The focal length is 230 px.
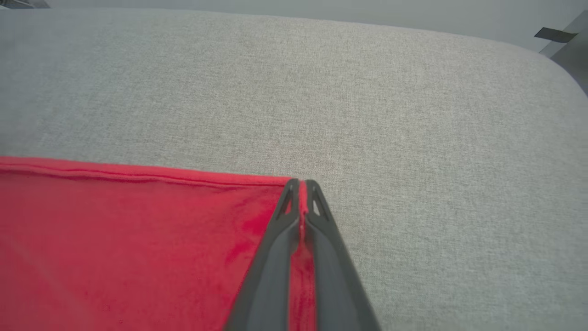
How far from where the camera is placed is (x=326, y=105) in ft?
0.616

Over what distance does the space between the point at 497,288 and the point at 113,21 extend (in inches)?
16.71

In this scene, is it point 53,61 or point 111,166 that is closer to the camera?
point 111,166

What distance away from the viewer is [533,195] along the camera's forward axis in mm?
162

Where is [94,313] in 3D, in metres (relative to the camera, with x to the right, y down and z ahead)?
(-0.113, 0.084, 0.123)

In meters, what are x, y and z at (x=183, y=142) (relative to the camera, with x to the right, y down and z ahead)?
(-0.083, -0.017, 0.172)

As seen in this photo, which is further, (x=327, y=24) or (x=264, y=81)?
(x=327, y=24)

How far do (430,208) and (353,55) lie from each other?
152 mm

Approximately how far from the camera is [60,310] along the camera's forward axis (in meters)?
0.123

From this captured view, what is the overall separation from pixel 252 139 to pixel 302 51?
109mm

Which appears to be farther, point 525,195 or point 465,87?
point 465,87

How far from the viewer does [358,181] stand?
0.162 metres

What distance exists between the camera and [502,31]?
35.6 centimetres

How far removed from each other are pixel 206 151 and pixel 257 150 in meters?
0.038

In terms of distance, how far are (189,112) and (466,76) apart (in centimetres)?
25.2

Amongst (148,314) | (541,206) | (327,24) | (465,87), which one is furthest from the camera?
(327,24)

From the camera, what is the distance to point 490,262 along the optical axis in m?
0.144

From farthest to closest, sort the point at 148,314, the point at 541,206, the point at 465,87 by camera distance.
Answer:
the point at 465,87
the point at 541,206
the point at 148,314

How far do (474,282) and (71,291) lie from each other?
0.246 metres

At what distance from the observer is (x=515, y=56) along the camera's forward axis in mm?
227

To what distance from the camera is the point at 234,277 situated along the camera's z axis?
0.431 feet

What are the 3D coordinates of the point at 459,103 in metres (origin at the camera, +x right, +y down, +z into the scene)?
(0.144, -0.054, 0.192)

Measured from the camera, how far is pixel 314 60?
0.696ft
